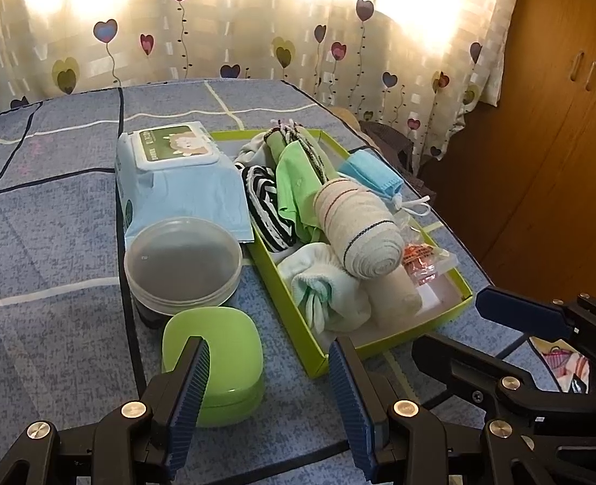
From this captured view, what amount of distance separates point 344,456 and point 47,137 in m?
0.510

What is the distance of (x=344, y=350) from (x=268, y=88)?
59.2 cm

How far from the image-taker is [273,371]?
7.91 inches

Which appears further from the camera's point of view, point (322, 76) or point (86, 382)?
point (322, 76)

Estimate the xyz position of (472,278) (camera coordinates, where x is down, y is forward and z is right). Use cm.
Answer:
(3.4, 30.8, 18.2)

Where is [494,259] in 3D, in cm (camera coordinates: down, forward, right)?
(4.6, 95.6, 65.2)

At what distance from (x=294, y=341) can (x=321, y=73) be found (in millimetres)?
737

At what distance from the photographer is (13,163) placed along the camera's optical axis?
0.298 m

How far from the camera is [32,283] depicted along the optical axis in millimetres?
198

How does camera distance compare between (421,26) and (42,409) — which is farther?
(421,26)

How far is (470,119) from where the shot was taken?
91.4 cm

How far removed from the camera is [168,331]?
0.477 feet

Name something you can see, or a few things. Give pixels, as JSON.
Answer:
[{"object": "green lidded case", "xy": [215, 364]}]

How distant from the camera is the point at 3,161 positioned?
0.974 ft

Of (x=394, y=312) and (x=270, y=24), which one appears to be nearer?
(x=394, y=312)

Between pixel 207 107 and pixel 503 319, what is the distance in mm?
493

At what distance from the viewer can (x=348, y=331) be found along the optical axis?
22.7cm

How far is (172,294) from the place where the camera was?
0.163 m
